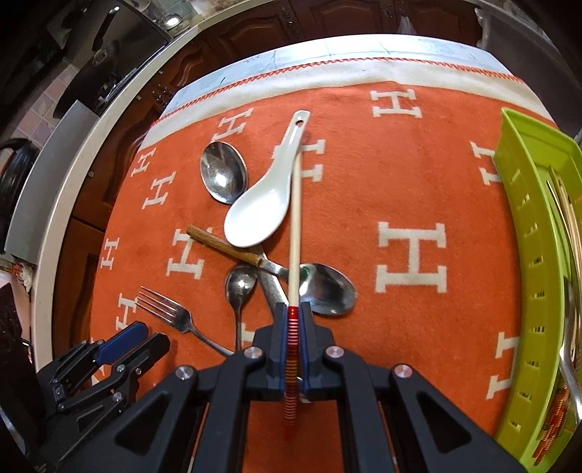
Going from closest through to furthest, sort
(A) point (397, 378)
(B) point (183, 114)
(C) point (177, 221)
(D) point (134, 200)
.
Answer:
1. (A) point (397, 378)
2. (C) point (177, 221)
3. (D) point (134, 200)
4. (B) point (183, 114)

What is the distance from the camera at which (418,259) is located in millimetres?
120

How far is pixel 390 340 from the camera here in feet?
0.367

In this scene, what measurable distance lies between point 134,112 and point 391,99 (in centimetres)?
54.4

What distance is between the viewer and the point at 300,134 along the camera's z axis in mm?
157

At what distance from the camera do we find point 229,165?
6.86 inches

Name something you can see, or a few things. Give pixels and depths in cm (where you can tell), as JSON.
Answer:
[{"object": "pale chopstick", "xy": [294, 218], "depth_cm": 14.9}, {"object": "lime green slotted tray", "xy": [524, 218]}, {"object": "white ceramic spoon", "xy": [262, 211], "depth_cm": 15.0}]

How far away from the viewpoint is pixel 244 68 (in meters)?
0.282

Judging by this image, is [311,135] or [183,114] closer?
[311,135]

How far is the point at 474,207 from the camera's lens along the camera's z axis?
0.373 ft

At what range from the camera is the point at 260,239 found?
0.140 metres

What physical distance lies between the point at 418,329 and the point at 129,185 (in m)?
0.391

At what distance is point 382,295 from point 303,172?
106 mm

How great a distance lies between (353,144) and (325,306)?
0.408 ft

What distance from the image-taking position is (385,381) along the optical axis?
0.065 meters

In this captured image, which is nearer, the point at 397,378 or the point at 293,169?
the point at 397,378

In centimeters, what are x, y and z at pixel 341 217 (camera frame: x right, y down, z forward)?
(3.2, -2.2, 14.4)

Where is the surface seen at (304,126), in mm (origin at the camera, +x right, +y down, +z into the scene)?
(10, -99, 157)
